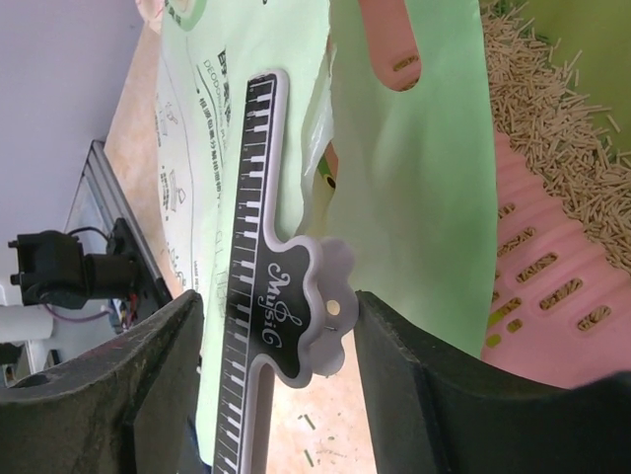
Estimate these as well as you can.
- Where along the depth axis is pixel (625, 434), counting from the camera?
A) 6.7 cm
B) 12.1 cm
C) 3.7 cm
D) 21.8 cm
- C)
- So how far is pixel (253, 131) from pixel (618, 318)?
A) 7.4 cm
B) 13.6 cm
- B)
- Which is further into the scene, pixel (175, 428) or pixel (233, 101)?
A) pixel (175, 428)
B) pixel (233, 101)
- B)
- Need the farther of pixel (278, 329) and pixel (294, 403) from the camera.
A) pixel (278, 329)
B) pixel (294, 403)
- B)
